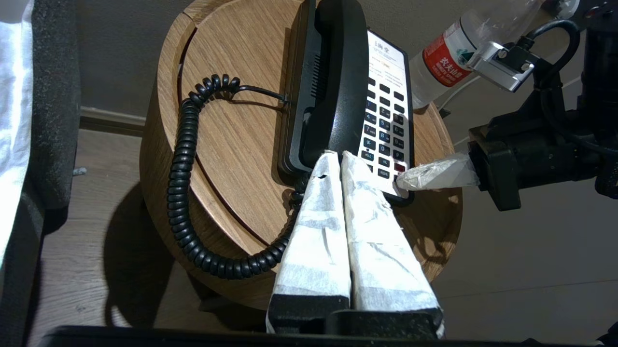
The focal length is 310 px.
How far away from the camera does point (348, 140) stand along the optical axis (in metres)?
0.262

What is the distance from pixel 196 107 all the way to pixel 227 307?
682 mm

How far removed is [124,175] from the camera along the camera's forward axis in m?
0.780

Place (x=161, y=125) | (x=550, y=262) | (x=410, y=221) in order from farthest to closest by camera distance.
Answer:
(x=550, y=262) → (x=410, y=221) → (x=161, y=125)

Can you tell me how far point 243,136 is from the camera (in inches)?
11.32

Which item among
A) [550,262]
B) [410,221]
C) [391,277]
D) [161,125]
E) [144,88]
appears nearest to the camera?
[391,277]

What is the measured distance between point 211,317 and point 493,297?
0.856 m

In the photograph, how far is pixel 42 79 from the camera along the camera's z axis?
29.3cm

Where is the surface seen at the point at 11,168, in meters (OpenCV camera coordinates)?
(-0.189, -0.005, 0.194)

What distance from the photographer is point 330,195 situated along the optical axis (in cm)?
10.3

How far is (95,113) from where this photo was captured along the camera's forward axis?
0.747 metres

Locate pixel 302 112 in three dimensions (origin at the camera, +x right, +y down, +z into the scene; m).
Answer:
(-0.008, -0.059, 0.282)

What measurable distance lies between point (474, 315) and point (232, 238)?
1.091 meters

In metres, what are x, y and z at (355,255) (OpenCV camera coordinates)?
(0.011, 0.021, 0.083)

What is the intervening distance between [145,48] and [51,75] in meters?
0.302

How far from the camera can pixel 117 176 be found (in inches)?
30.30

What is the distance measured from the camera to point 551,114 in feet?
0.823

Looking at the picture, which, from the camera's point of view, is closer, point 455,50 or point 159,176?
point 159,176

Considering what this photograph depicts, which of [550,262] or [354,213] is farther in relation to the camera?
[550,262]

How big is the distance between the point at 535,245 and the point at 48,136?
112.8 centimetres

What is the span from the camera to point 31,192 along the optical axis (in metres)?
0.439

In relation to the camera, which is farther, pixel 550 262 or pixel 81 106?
pixel 550 262

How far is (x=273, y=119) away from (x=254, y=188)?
0.270 ft
